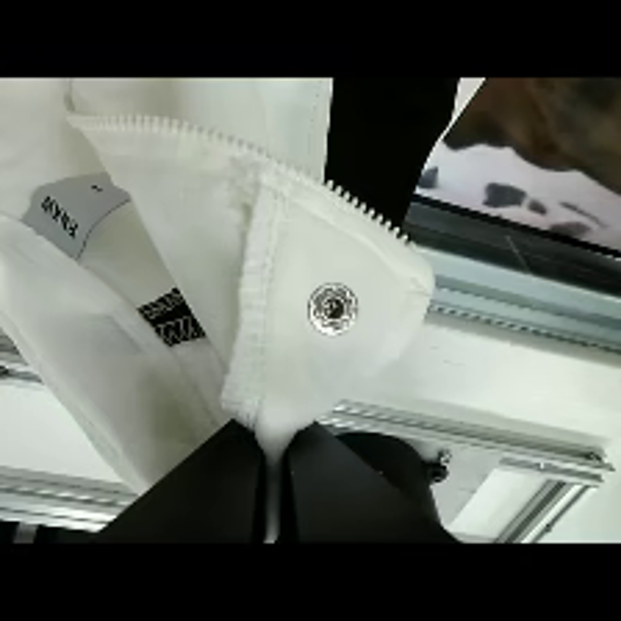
Question: Quick check: how far is the point at (x=505, y=389) from the point at (x=564, y=339) in cm?
Answer: ~5.4 centimeters

Question: What depth would a depth sensor at the camera report for the point at (x=578, y=497) in cm?
Answer: ~54.2 centimeters

Question: Quick one: depth of the point at (x=547, y=328) in cm?
Answer: ~45.3 centimeters

Question: Now find how far the point at (x=547, y=328) is from the point at (x=569, y=444). (Unit: cm)
Answer: ~11.4 centimeters

Question: How far is the point at (x=578, y=497) to the point at (x=18, y=417) in cm?
Answer: ~45.8 centimeters

Question: What is the depth value of the point at (x=18, y=417) in cm?
Answer: ~46.1 centimeters

Question: Find the depth of the point at (x=569, y=444). (Unit: cm)
Answer: ~50.7 centimeters

